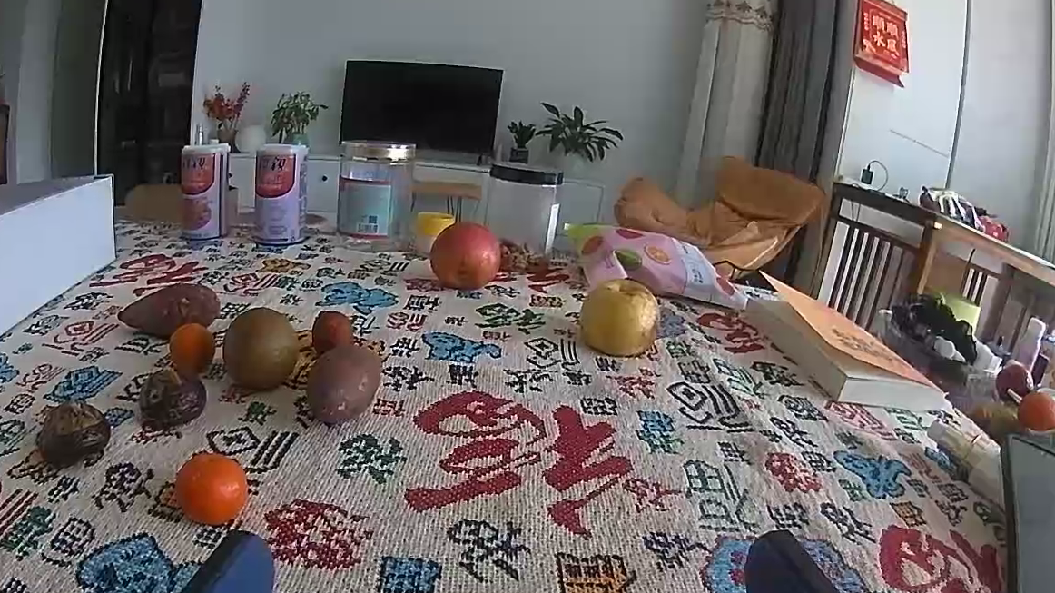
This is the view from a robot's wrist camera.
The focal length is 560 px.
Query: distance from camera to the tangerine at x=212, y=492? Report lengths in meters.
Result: Approximately 0.207 m.
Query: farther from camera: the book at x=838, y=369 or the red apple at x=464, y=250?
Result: The red apple.
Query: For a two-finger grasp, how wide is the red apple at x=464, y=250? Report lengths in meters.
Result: Approximately 0.067 m.
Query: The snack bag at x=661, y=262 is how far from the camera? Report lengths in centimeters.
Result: Approximately 59.2 cm.
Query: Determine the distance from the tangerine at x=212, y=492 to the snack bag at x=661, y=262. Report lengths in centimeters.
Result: Approximately 51.3 cm.
